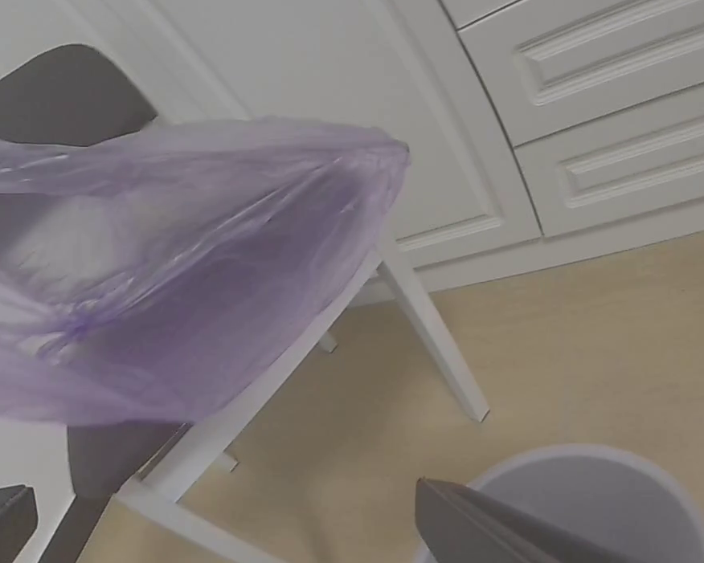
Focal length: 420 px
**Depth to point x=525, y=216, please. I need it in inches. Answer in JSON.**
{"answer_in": 27}

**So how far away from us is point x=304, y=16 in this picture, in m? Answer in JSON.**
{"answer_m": 0.51}

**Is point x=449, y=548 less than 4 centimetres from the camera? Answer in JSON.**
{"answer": false}

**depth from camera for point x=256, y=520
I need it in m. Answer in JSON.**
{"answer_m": 0.68}

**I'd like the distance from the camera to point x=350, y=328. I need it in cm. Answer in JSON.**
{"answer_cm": 93}

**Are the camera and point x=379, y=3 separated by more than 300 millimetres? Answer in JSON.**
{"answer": true}

